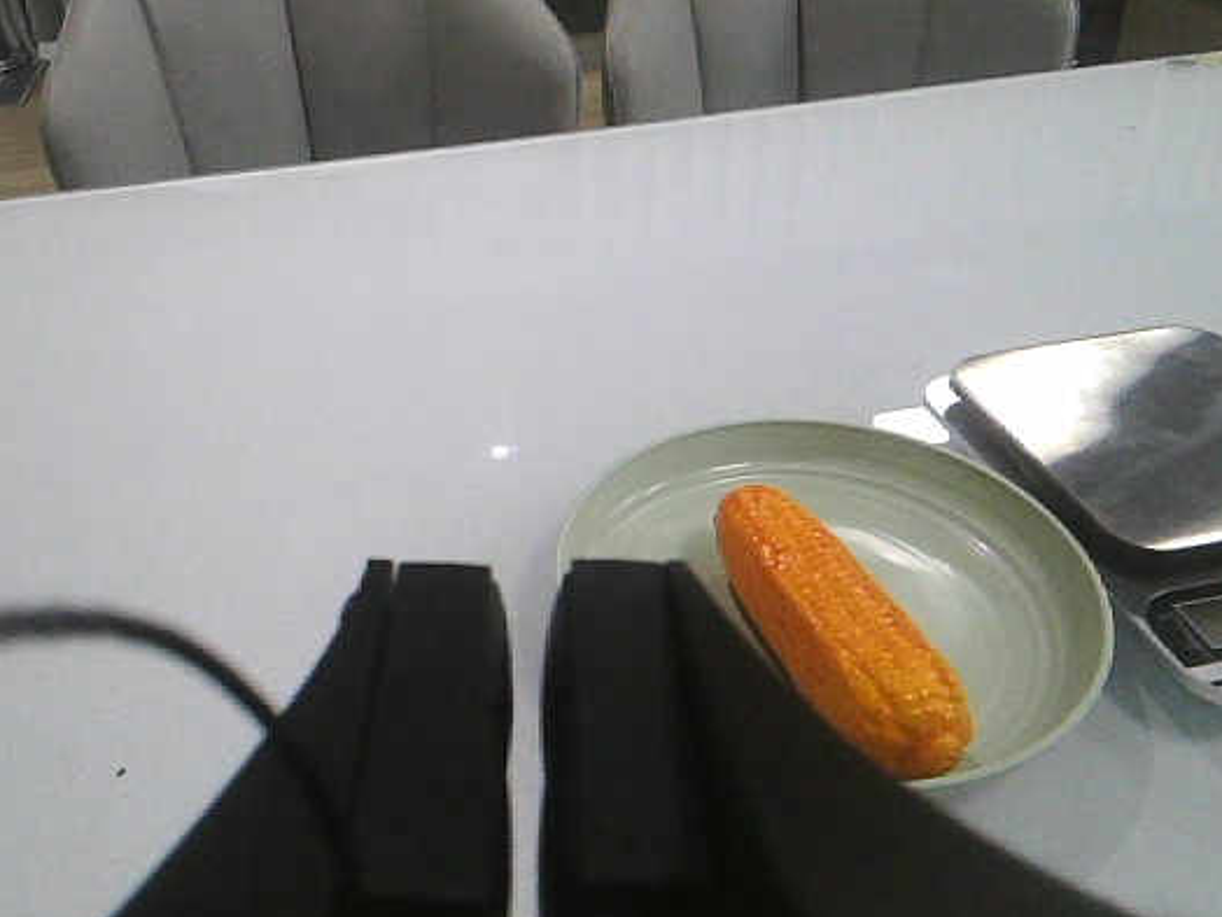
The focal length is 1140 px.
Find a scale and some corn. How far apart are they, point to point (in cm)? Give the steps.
Scale: at (1134, 430), depth ≈ 47.6 cm
Corn: at (854, 652), depth ≈ 37.4 cm
Offset across the image ≈ 15.9 cm
Depth offset = 47.6 - 37.4 = 10.2 cm
Total distance = √(offset across the image² + depth offset²) = √(15.9² + 10.2²) = 18.9 cm
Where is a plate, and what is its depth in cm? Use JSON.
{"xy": [982, 565], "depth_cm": 45.3}
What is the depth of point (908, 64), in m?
1.219
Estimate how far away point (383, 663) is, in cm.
9.5
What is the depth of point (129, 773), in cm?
40.2
